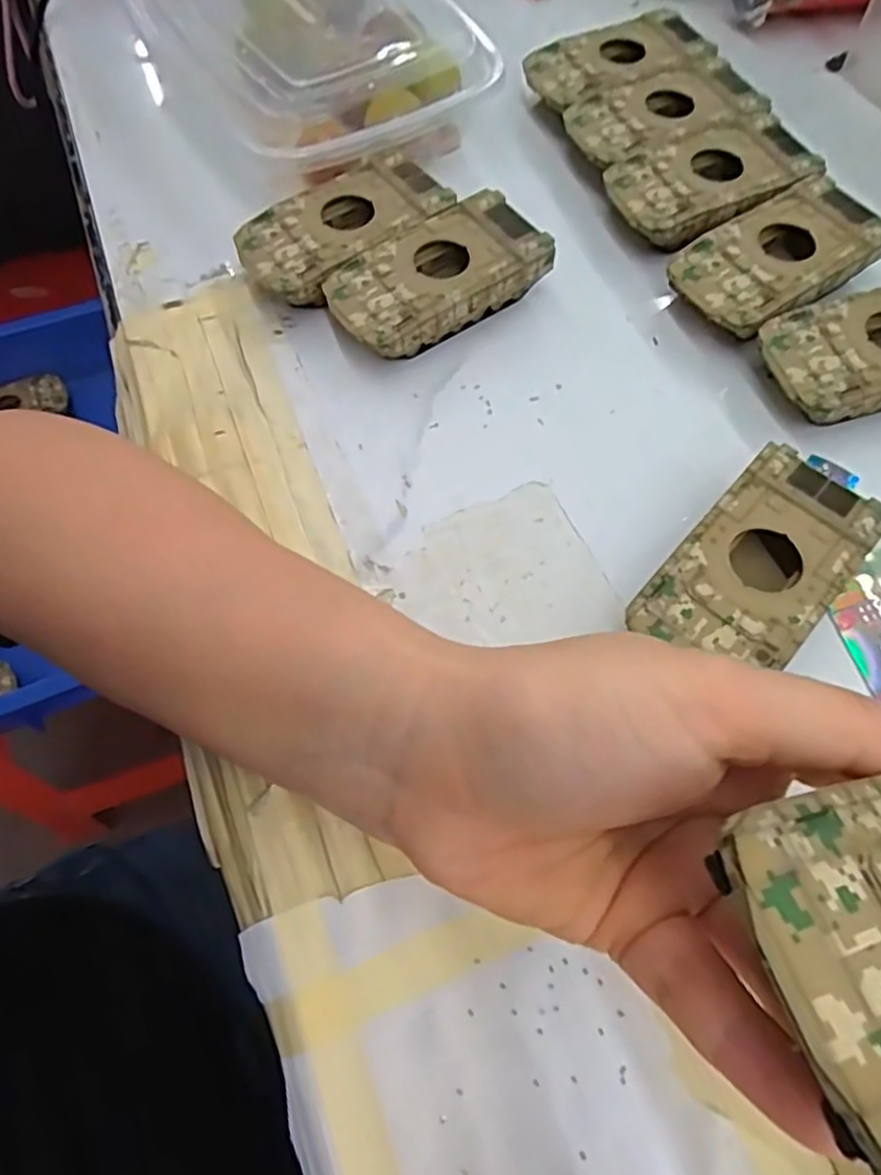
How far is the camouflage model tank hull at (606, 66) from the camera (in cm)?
37.6
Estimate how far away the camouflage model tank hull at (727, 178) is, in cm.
33.3
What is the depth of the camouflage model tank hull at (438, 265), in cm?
30.9
